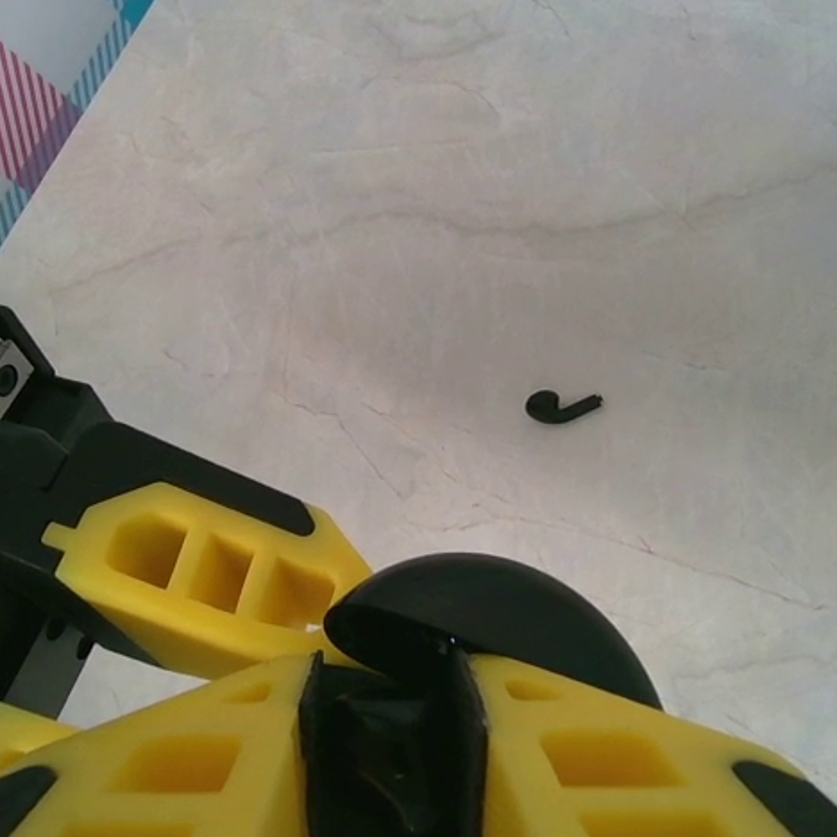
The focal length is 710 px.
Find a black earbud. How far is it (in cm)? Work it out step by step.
Position in the image: (541, 406)
Edges: (526, 406), (600, 406)
Span in the image = 600 - 526 = 74 px
Real span ≈ 3.2 cm
Distance = focal length · real span / span in the image = 710 · 3.2 / 74 = 30.7 cm
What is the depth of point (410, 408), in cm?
35.0
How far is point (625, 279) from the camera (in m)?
0.32
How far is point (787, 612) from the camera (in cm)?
25.5
